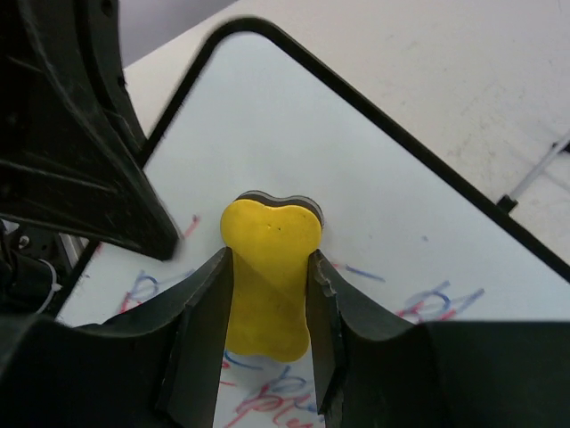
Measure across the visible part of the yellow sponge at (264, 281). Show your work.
Physical size ≈ 6.8 cm
Edges: (256, 353), (274, 198)
Size in the image = sqrt((274 - 256)^2 + (353 - 198)^2) = 156 px
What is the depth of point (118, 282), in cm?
17.4
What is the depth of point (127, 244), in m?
0.154
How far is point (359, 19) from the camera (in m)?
0.467
